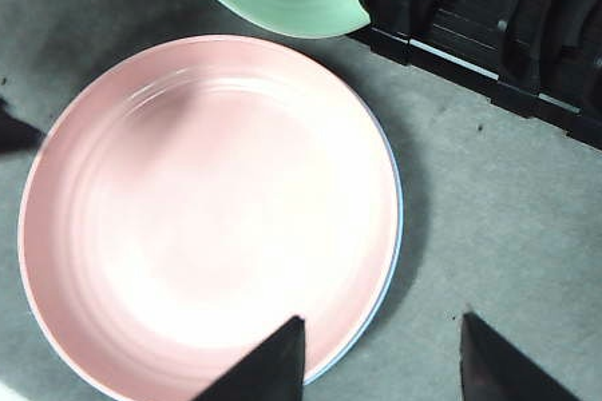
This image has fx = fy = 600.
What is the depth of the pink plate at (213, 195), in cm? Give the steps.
Real span ≈ 20.4 cm
Edges: (20, 260), (396, 176)
Span in the image = √((396 - 20)² + (260 - 176)²) = 385 px
Depth = focal length × real span / span in the image = 600 × 20.4 / 385 = 31.8 cm
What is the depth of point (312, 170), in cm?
34.6
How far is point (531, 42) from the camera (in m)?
0.325
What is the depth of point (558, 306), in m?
0.318
